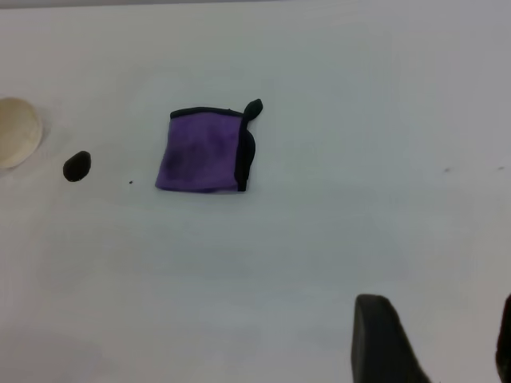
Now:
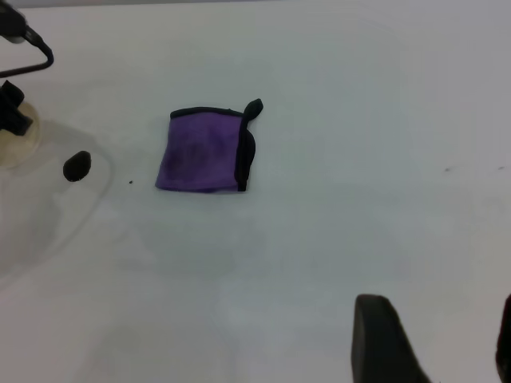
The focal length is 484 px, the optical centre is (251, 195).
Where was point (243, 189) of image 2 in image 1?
[243, 189]
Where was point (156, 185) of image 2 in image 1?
[156, 185]
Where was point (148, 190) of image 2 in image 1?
[148, 190]
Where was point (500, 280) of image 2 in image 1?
[499, 280]
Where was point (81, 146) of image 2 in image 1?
[79, 147]
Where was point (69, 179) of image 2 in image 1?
[69, 180]
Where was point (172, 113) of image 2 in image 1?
[172, 113]
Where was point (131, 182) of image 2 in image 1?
[131, 182]
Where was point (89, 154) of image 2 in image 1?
[88, 154]
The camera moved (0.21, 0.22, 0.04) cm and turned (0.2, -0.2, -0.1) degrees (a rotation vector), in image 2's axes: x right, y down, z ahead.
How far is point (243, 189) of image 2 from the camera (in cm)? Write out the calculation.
Same point in image 1: (243, 189)
Lens distortion: small
Corrected for the turn = (243, 189) rotated by (-0.2, 0.2, 0.1) degrees = (245, 191)
Disparity in x = 245 - 243 = 2 px, too small to triangulate
Depth ≈ 57.1 cm
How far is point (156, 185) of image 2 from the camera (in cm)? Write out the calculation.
Same point in image 1: (156, 185)
Lens distortion: small
Corrected for the turn = (156, 185) rotated by (-0.2, 0.2, 0.1) degrees = (158, 187)
Disparity in x = 158 - 156 = 2 px, too small to triangulate
Depth ≈ 58.4 cm
